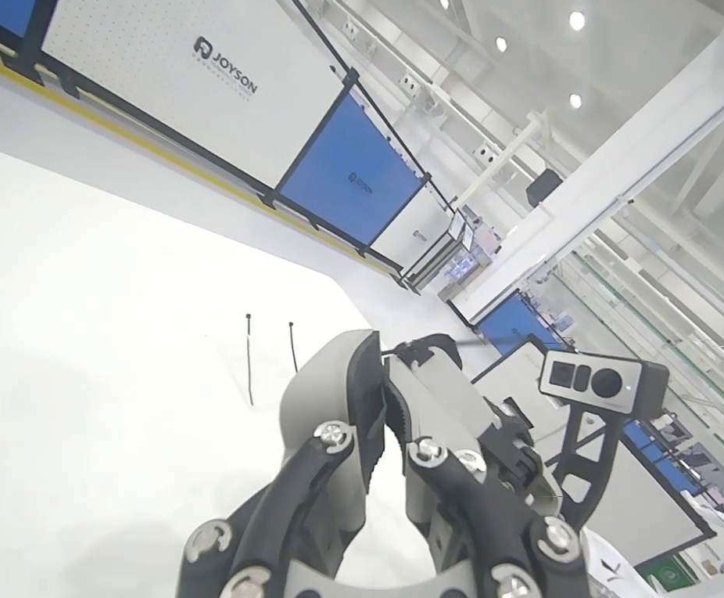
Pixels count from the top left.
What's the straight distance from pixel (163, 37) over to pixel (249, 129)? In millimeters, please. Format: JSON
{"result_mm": 526}
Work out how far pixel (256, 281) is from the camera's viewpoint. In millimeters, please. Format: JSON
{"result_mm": 541}
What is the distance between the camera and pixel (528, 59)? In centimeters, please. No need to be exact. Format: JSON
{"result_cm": 431}
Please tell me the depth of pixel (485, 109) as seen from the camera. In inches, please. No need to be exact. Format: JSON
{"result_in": 193}
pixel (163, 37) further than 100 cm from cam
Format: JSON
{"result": true}
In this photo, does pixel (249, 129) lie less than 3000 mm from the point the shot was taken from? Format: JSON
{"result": true}
